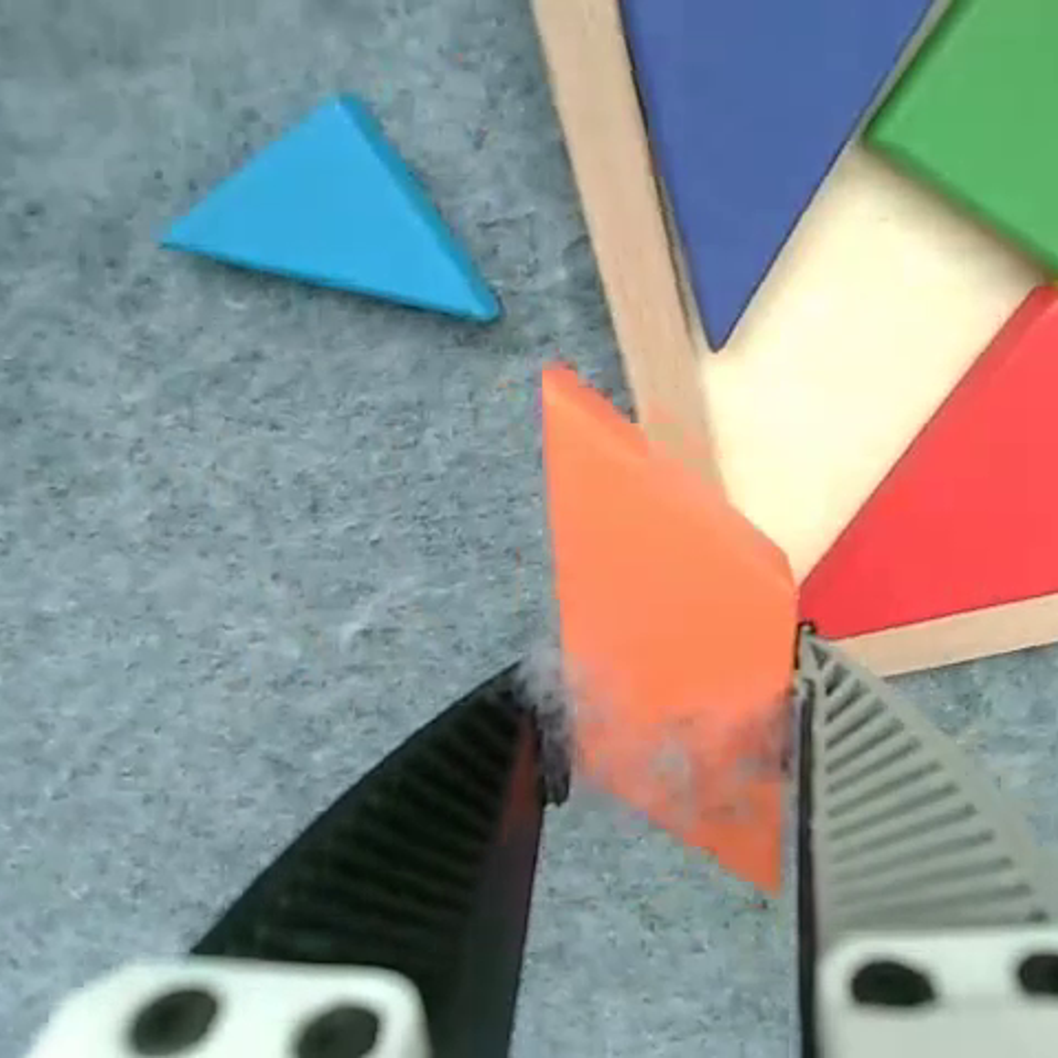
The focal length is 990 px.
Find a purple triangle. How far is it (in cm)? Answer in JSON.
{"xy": [761, 111], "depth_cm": 12.8}
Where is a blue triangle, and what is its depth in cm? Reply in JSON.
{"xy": [340, 223], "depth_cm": 13.5}
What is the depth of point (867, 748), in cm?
10.4
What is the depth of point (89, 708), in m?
0.185
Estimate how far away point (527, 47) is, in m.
0.133
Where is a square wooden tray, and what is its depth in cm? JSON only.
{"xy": [616, 245], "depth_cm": 13.6}
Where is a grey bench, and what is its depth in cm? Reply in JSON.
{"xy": [166, 552], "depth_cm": 17.0}
